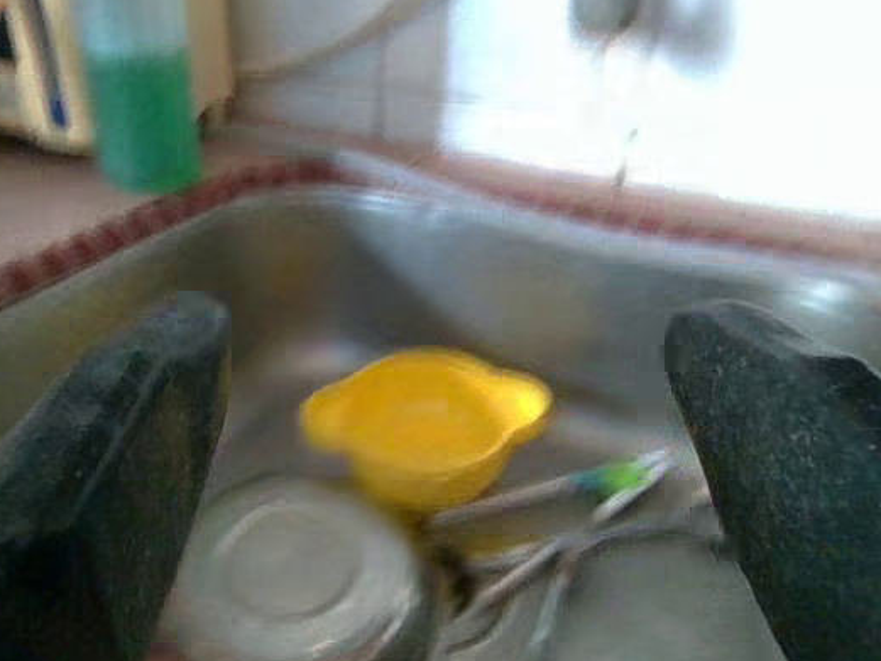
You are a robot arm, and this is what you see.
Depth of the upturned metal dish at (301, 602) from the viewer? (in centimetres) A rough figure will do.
I'd say 31cm.
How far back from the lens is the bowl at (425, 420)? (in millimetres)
391mm from the camera.
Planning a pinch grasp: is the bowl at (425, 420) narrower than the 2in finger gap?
No
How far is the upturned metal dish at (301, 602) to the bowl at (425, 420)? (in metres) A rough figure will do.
They're about 0.12m apart.
